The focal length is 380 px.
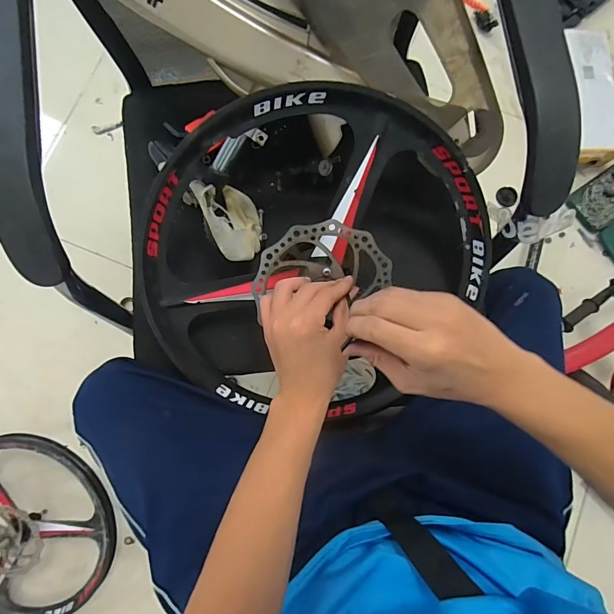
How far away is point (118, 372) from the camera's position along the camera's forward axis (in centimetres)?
48.4

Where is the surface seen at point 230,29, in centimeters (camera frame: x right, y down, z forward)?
(-8.2, -29.9, 40.9)

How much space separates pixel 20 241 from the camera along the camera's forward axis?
335 mm

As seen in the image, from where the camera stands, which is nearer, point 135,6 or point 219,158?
point 135,6

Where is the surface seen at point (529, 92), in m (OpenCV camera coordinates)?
(0.207, -0.199, 0.353)

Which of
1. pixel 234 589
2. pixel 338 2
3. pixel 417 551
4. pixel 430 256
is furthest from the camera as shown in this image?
pixel 430 256

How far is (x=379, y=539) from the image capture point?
39.2 centimetres

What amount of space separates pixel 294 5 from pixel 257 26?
4.4cm

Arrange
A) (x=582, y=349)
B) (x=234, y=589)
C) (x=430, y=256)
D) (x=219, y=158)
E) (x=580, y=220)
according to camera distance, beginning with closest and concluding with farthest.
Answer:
(x=234, y=589)
(x=219, y=158)
(x=430, y=256)
(x=582, y=349)
(x=580, y=220)

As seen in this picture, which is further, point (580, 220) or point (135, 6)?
point (580, 220)

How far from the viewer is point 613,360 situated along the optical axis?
0.956 meters

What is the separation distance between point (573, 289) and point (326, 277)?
890 millimetres

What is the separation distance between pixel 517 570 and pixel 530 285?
346mm

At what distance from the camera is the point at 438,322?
26.3 cm

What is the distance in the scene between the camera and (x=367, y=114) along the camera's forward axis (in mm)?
398

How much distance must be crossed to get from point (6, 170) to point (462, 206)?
456 millimetres

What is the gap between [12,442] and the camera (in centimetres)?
81.0

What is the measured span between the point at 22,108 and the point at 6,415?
0.838 m

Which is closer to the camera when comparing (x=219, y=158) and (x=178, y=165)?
(x=178, y=165)

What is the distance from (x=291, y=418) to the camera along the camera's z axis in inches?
13.54

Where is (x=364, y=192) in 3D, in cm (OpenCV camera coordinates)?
(6.5, -12.9, 42.8)

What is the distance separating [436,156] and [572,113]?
0.407 ft

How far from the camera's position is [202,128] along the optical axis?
38.7cm
